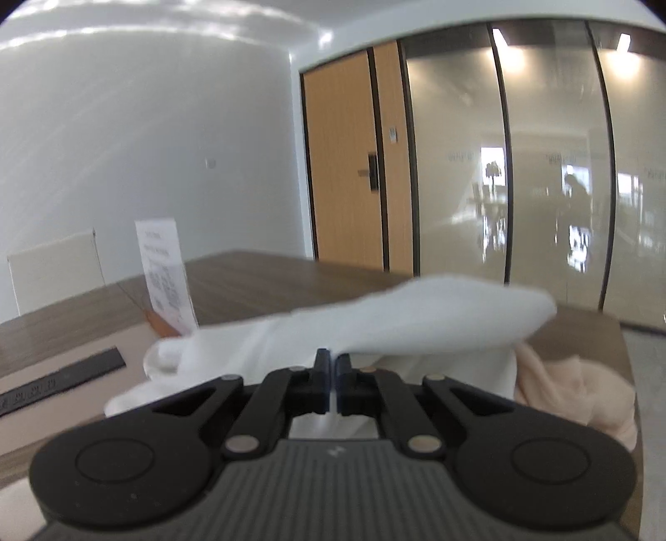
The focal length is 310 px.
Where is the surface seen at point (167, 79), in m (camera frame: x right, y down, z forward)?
(-1.393, -1.691, 1.882)

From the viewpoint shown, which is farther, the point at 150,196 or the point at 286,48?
the point at 286,48

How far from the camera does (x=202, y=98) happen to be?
2.171 m

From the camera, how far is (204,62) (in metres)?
2.072

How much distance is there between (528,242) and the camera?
2.041 m

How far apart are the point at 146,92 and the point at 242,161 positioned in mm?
1120

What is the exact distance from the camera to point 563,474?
0.040 meters

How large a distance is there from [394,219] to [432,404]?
8.739ft

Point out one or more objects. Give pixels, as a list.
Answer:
- peach garment (583,387)

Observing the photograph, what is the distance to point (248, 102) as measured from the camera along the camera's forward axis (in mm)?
2514

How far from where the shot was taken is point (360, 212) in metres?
2.842

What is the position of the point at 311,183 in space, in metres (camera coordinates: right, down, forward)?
(-0.255, -1.053, 3.133)

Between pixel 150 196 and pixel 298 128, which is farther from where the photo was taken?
pixel 298 128

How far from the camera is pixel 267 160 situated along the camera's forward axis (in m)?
2.813

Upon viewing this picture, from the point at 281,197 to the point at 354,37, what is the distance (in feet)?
5.875

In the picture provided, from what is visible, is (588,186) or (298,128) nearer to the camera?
(588,186)

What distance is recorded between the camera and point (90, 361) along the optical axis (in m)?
0.498

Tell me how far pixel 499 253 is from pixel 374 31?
7.371 feet
